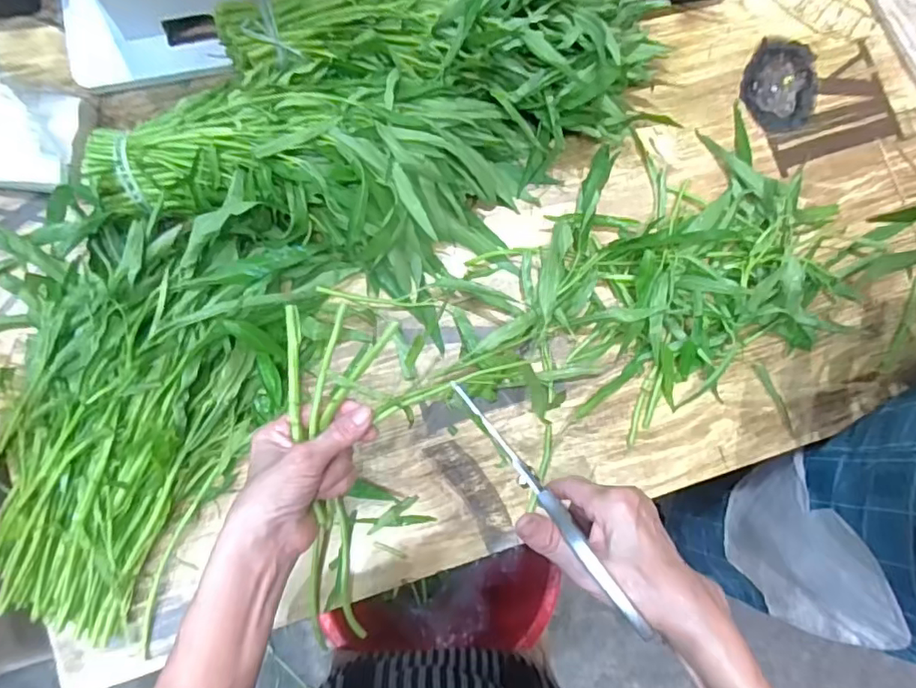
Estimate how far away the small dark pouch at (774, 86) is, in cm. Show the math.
Endpoints: (779, 37), (779, 134)
Actual size ≈ 10.2 cm
Size in the image = 134 − 37 = 97 px
Focal length ≈ 600 px
Depth = focal length × actual size ÷ size in the image = 600 × 10.2 ÷ 97 = 63.1 cm
